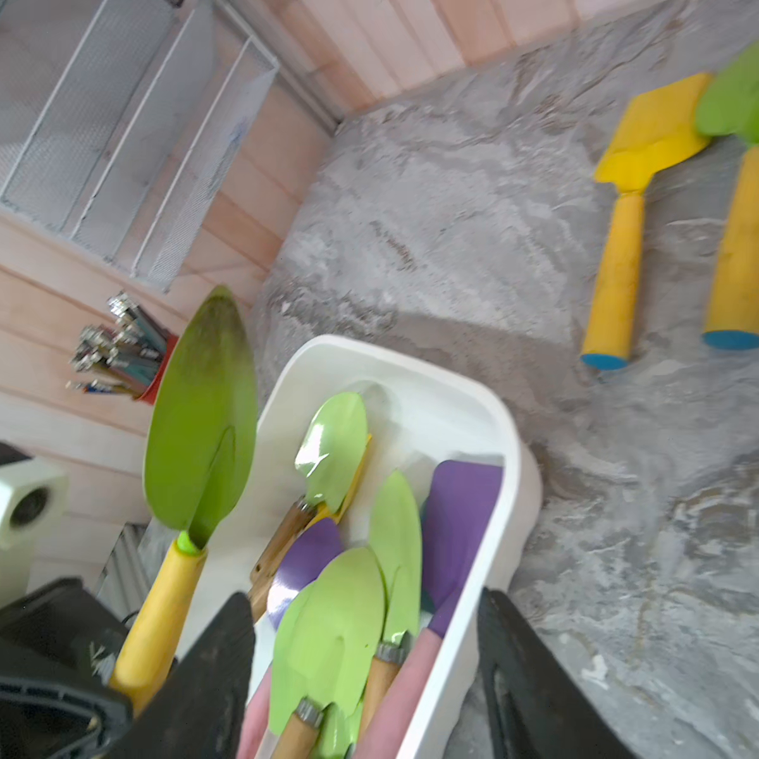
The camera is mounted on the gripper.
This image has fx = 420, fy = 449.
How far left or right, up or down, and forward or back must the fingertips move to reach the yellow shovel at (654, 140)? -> right 17.5 centimeters; up 9.2 centimeters; forward 23.6 centimeters
